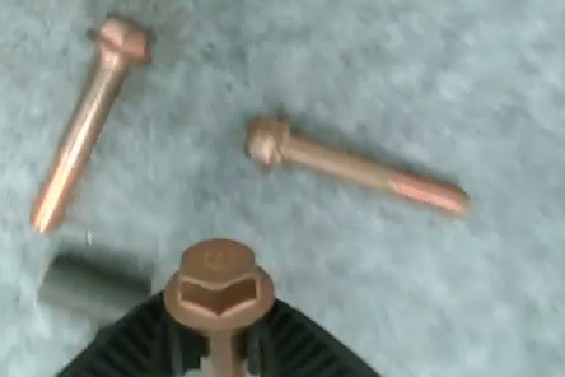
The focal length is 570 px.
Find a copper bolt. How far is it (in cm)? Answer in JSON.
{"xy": [121, 41], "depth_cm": 16.5}
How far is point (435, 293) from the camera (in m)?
0.20
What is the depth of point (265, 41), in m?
0.18
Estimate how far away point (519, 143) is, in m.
0.19
